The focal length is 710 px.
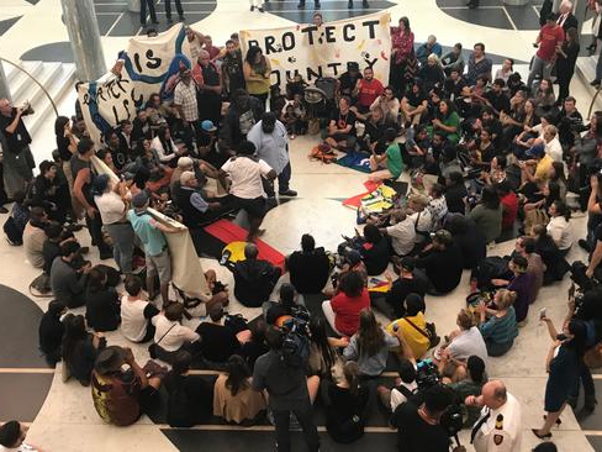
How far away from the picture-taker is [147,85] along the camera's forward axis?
39.5 feet

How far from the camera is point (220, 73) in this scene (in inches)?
501

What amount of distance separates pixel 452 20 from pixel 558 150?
8.84 m

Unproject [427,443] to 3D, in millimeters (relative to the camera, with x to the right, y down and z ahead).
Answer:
(1125, 1937, 6287)

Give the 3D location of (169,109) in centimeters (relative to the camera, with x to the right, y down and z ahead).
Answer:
(-217, -193, 1183)

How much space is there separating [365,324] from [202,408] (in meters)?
2.02

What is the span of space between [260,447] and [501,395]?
2.86 m

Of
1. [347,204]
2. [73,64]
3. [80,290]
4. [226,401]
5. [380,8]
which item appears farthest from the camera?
[380,8]

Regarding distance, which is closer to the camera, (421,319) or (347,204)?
(421,319)

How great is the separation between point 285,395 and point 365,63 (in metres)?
8.02

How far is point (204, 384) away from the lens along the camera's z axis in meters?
7.69

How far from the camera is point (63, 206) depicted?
1079 cm

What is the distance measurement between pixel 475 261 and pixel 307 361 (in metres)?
3.23

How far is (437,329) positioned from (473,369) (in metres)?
1.75

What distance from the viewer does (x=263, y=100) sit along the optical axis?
13194mm

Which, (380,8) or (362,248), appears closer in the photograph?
(362,248)

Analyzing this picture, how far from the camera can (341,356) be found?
8.17 m

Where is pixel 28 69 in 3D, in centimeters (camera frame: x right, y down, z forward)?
(-567, -326, 1503)

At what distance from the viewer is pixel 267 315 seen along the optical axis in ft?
26.3

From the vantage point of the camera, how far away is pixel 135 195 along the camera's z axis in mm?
8838

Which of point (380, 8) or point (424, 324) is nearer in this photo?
point (424, 324)

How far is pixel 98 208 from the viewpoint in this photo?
9800 millimetres

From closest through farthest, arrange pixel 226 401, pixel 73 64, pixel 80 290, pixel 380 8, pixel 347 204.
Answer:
pixel 226 401
pixel 80 290
pixel 347 204
pixel 73 64
pixel 380 8
